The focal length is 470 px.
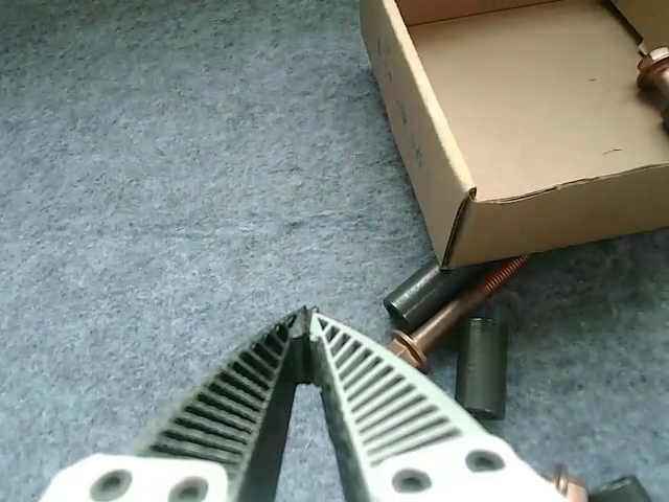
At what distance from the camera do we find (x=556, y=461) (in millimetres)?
164

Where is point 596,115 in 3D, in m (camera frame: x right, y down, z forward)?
(0.125, -0.064, 0.225)

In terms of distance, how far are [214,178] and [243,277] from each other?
0.214 ft

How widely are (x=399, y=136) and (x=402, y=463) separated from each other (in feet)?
0.532

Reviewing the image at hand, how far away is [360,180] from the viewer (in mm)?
237

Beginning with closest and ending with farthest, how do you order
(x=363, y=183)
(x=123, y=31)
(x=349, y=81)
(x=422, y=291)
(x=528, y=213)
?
(x=528, y=213), (x=422, y=291), (x=363, y=183), (x=349, y=81), (x=123, y=31)

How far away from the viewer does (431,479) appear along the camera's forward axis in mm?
73

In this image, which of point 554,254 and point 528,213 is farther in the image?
point 554,254

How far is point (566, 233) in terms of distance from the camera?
171 millimetres

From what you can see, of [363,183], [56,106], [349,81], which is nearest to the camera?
[363,183]

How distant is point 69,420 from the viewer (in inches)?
8.06

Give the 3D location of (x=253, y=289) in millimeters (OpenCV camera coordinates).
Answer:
(-37, 18, 219)

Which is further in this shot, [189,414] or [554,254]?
[554,254]

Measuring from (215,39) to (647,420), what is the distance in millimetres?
312

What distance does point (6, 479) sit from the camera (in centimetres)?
19.7

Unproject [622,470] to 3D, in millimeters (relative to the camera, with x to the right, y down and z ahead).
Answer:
(97, 74, 159)

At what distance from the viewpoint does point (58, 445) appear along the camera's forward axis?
0.201 metres

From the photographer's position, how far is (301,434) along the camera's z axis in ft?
0.605

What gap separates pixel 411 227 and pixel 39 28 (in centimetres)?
34.0

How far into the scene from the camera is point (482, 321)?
0.579 ft

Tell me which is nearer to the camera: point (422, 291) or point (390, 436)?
point (390, 436)

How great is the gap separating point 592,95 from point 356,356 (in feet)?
0.652

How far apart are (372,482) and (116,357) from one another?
0.176 meters
